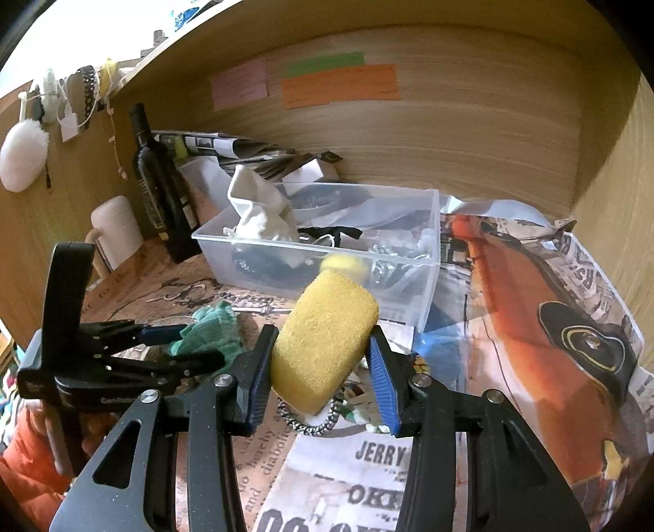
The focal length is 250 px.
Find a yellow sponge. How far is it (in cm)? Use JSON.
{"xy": [323, 337], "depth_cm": 10.1}
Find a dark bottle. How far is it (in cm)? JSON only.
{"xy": [171, 215], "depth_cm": 35.2}
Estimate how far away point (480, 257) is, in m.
0.286
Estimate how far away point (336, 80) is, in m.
0.330
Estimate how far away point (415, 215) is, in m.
0.321
